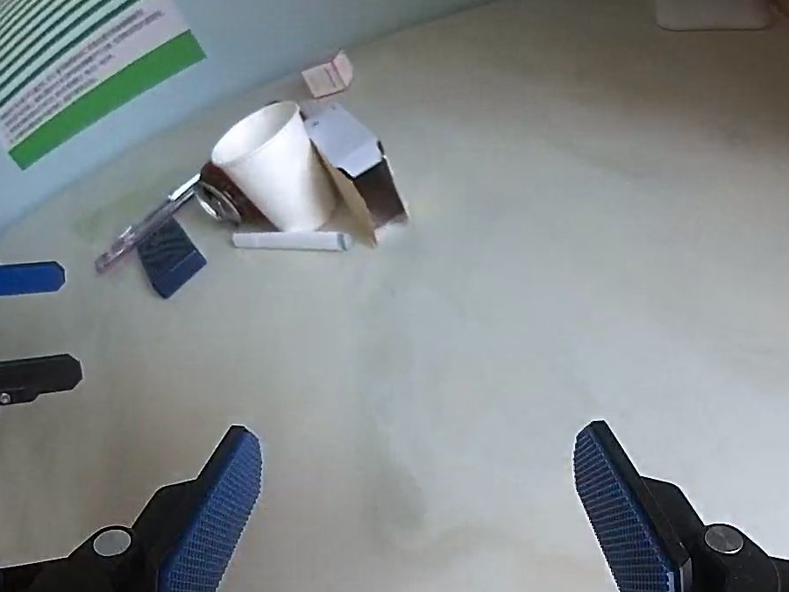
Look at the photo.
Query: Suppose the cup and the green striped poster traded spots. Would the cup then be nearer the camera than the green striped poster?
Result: no
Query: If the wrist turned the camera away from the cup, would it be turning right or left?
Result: right
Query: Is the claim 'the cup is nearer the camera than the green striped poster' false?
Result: no
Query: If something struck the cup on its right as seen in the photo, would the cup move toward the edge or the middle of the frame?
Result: the edge
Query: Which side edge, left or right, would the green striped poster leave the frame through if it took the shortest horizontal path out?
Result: left
